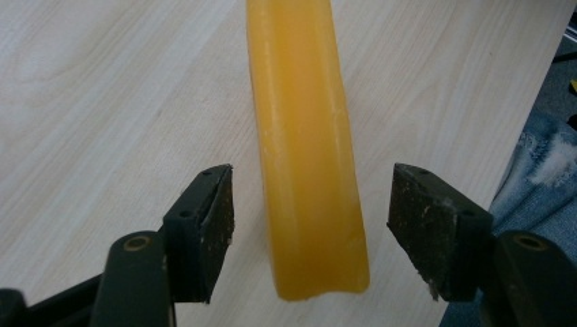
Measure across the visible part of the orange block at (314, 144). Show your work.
Physical span ≈ 3.2 cm
Edge pixels: (260, 152), (351, 140)
Span in the image = √((351 - 260)² + (152 - 140)²) = 92 px
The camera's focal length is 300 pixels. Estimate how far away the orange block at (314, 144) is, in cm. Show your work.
Depth = focal length · physical span / span in the image = 300 · 3.2 / 92 = 10.4 cm
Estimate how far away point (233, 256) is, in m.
0.154
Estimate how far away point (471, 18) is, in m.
0.195
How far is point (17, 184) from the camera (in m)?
0.148
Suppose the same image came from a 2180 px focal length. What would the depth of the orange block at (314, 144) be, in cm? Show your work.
Depth = focal length · physical span / span in the image = 2180 · 3.2 / 92 = 75.8 cm
